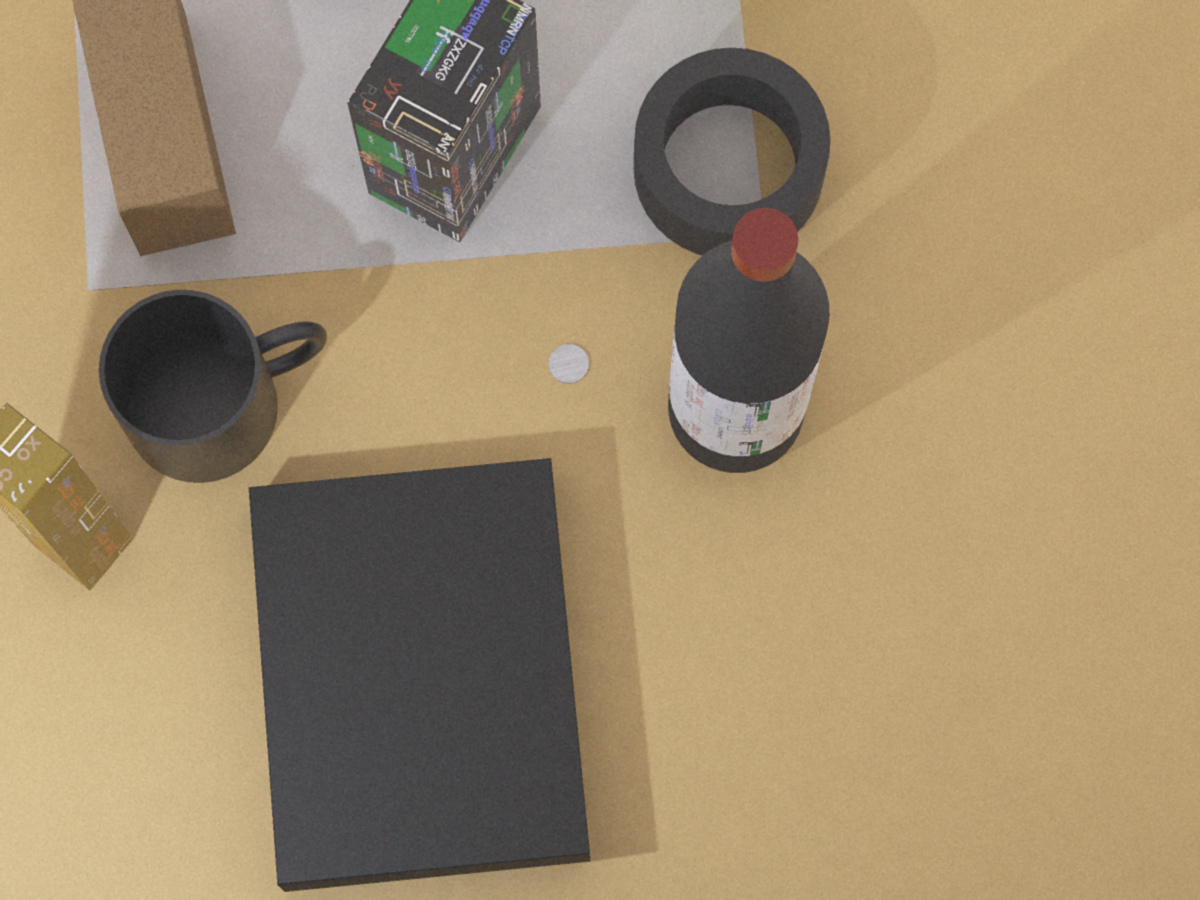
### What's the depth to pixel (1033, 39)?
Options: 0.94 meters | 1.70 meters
1.70 meters

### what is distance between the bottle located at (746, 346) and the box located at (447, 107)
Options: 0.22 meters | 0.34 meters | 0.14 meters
0.22 meters

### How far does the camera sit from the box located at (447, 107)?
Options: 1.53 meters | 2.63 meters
1.53 meters

